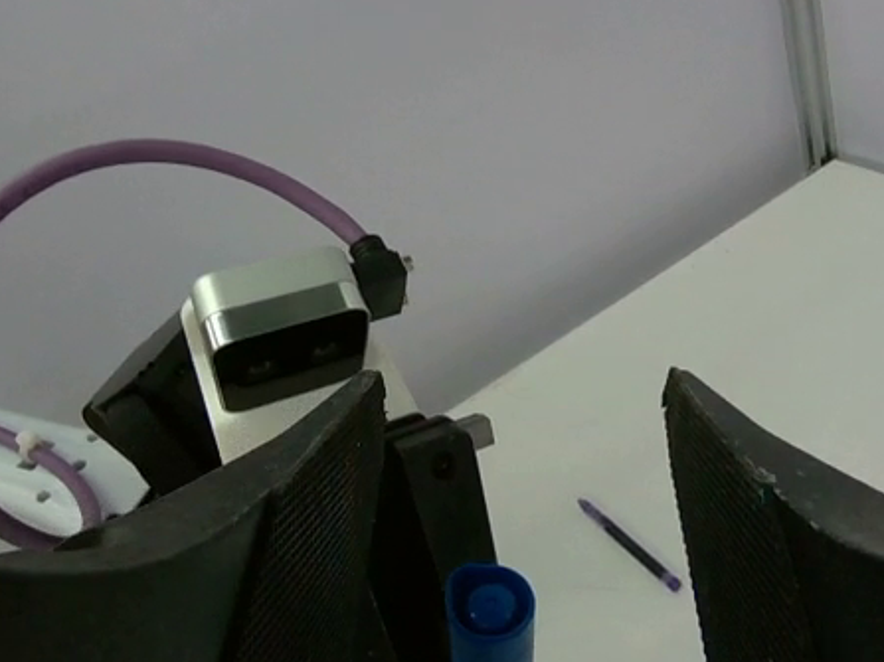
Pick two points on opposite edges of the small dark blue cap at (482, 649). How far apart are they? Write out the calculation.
Real size ≈ 1.4 cm
Endpoints: (451, 649), (532, 649)
Size in the image = 532 - 451 = 81 px
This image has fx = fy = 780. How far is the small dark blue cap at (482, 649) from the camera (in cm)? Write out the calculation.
Distance from the camera = focal length * real size / size in the image = 780 * 1.4 / 81 = 13.5 cm
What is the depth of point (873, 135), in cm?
88.9
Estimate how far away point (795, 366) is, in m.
0.680
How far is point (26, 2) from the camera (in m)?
0.544
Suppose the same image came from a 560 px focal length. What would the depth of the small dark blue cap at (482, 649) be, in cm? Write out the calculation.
Distance from the camera = focal length * real size / size in the image = 560 * 1.4 / 81 = 9.7 cm
